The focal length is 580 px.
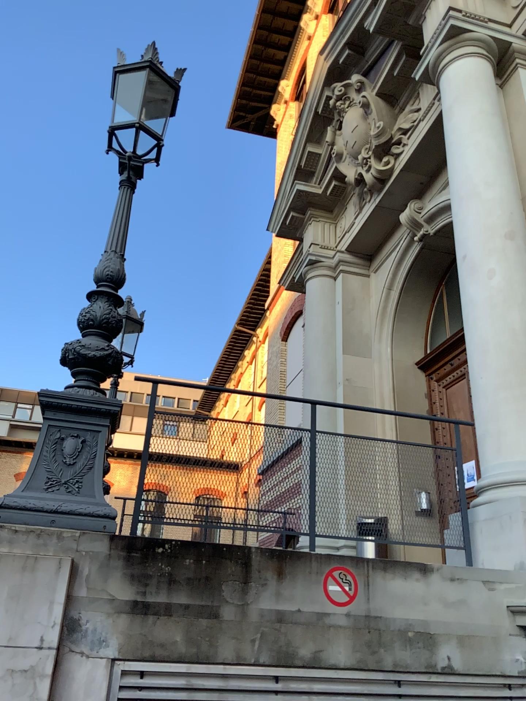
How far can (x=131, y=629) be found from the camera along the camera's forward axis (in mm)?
2750

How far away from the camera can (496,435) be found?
4074 millimetres

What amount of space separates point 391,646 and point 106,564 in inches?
60.7

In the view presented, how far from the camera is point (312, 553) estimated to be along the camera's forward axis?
3.20 m

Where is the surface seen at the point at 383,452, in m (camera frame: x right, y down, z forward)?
(0.81, 0.73, 3.87)

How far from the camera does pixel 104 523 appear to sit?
117 inches

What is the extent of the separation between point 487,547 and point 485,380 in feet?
3.98

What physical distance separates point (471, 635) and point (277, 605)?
112 cm

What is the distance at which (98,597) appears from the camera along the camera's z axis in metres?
2.76

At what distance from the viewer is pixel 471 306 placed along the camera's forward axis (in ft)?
15.2

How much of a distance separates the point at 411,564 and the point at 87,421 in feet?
6.60

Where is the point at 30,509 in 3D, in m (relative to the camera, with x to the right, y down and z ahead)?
(-1.17, 0.84, 2.91)

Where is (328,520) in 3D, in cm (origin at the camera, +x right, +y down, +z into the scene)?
(42, 112, 365)

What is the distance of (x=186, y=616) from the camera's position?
9.31 feet

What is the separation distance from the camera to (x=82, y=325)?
3547 mm

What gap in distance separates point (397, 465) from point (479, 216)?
7.65 feet

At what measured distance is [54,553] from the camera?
2.74m
